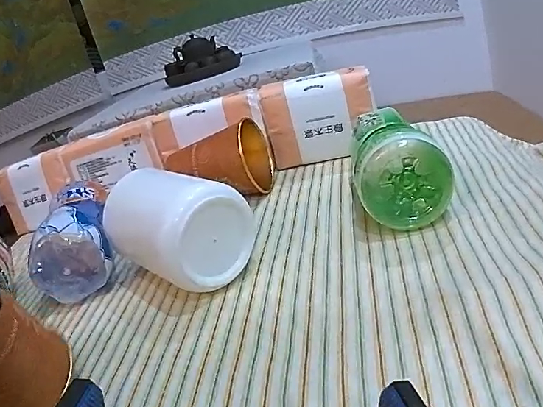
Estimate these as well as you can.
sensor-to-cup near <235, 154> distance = 379 mm
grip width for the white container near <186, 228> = 65 mm
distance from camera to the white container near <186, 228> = 262 mm
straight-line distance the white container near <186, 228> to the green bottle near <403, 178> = 141 mm
